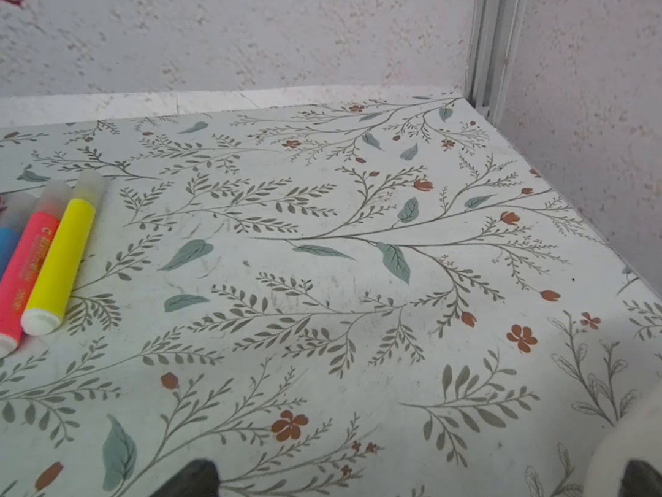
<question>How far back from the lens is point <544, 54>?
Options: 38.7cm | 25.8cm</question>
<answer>38.7cm</answer>
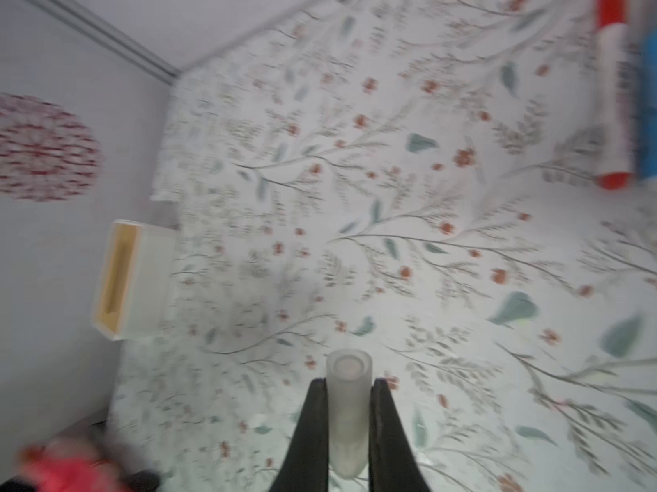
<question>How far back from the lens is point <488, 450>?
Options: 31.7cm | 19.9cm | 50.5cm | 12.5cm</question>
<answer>19.9cm</answer>
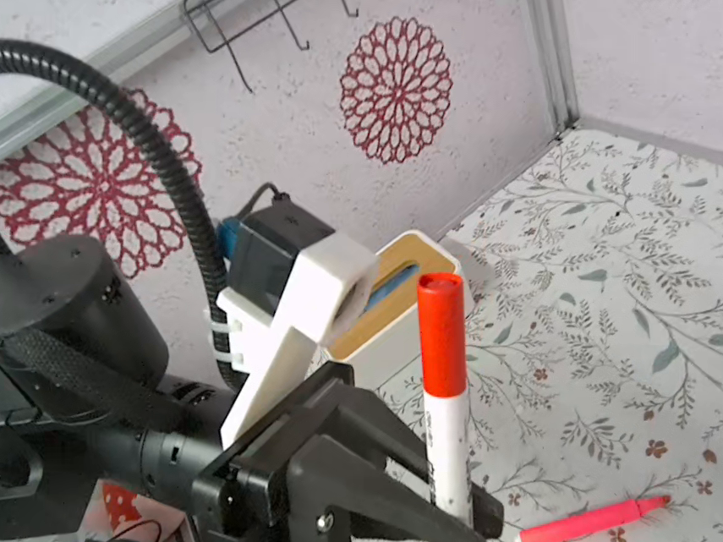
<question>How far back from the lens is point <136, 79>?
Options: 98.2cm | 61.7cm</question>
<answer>61.7cm</answer>
